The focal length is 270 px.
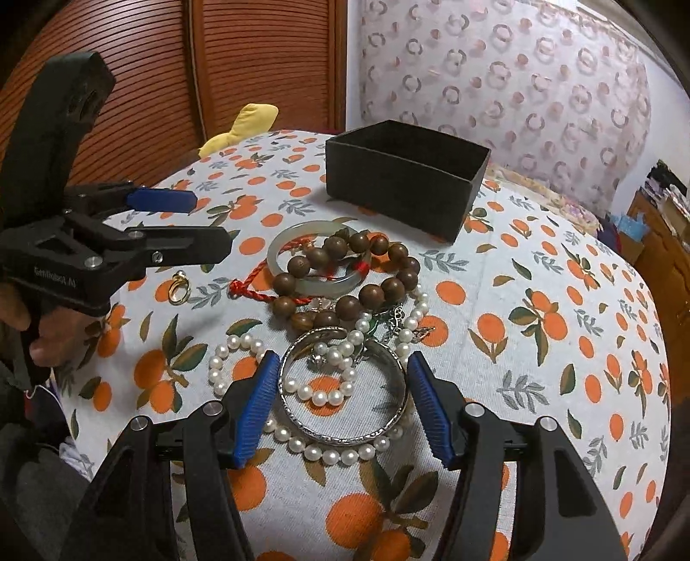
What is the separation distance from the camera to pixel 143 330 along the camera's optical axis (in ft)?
0.470

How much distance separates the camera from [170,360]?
0.430 feet

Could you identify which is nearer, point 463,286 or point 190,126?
point 463,286

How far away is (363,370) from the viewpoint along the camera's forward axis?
13.3cm

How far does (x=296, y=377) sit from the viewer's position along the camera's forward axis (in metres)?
0.130

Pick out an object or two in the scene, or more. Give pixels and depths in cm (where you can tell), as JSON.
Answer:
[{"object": "wooden bead bracelet", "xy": [371, 295]}, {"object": "black open box", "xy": [402, 189], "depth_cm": 19.4}, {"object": "silver bangle", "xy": [345, 438]}, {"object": "pearl necklace", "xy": [327, 454]}]

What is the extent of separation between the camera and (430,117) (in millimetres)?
1656

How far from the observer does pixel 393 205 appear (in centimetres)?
21.0

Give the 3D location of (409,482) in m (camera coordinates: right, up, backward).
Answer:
(0.030, -0.086, -0.094)

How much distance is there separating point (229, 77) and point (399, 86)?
1.555 meters

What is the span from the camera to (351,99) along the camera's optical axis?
5.984 ft

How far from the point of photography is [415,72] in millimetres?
1445

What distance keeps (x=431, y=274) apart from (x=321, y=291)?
0.077m

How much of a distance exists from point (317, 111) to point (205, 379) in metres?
1.294

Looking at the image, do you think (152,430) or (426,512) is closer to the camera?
(152,430)

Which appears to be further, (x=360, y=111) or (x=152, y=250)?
(x=360, y=111)

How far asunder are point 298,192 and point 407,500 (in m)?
0.262

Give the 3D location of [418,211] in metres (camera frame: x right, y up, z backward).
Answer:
(0.060, 0.063, -0.199)
